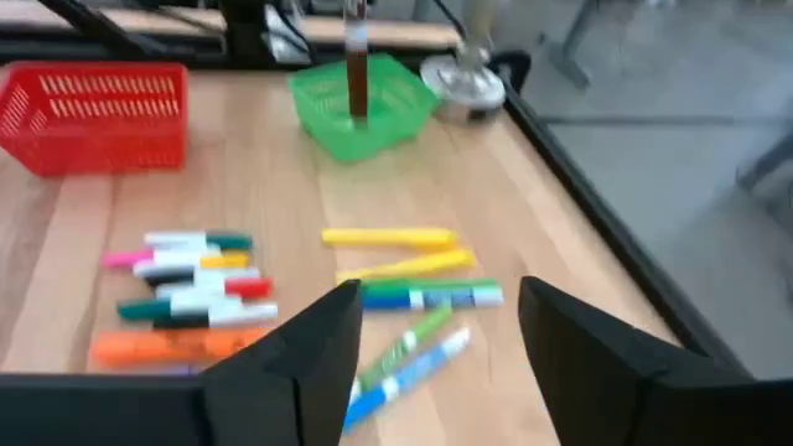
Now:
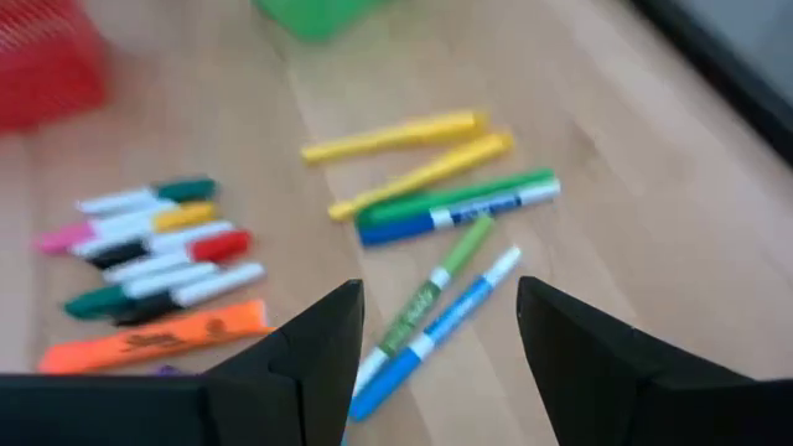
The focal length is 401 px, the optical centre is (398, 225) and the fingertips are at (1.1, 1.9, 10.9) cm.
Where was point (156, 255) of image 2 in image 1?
[197, 284]
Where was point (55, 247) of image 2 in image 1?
[119, 263]
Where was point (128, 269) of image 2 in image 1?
[173, 289]
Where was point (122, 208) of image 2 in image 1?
[177, 244]
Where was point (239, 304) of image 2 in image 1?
[258, 329]
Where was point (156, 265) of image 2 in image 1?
[195, 291]
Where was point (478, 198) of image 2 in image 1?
[444, 289]
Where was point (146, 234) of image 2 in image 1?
[193, 266]
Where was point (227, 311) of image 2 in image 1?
[246, 334]
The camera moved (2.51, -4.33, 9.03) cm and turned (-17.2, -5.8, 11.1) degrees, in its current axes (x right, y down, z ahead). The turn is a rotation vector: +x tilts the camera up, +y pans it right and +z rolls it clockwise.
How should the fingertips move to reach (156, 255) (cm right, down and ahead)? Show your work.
In image 1: (197, 284)
Lens distortion: small
Without the rotation = (197, 284) rotated by (17.2, 5.8, -11.1) degrees = (250, 195)
Shift in x = 250 - 156 = 94 px
Pixels from centre = 250 - 398 = -148 px
Depth = (focal length · move right - pixels from centre · move ahead) / shift = (401 · 2.51 - (-148) · 9.03) / 94 = (1006.51 - (-1336.44)) / 94 = 2342.95 / 94 = 24.9 cm
Right of the camera = (x - centre x) · depth / focal length = (156 - 398) · 24.9 / 401 = -15.0 cm
Down from the camera = (y - centre y) · depth / focal length = (255 - 225) · 24.9 / 401 = 1.9 cm
Offset = (right, down, depth) - fingertips = (-15.0, 1.9, 24.9) - (1.1, 1.9, 10.9) = (-16.1, 0.0, 14.0) cm
Would closing now pinch that exact spot? no
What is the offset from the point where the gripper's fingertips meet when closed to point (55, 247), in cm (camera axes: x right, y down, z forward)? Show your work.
In image 1: (119, 263)
Lens distortion: small
Without the rotation = (119, 263) rotated by (17.2, 5.8, -11.1) degrees = (176, 190)
Shift in x = 176 - 55 = 121 px
Pixels from centre = 176 - 398 = -222 px
Depth = (focal length · move right - pixels from centre · move ahead) / shift = (401 · 2.51 - (-222) · 9.03) / 121 = (1006.51 - (-2004.66)) / 121 = 3011.17 / 121 = 24.9 cm
Right of the camera ≈ -21.6 cm
Down from the camera ≈ 1.4 cm
Offset = (right, down, depth) - fingertips = (-21.6, 1.4, 24.9) - (1.1, 1.9, 10.9) = (-22.7, -0.5, 14.0) cm
Would closing now pinch that exact spot? no
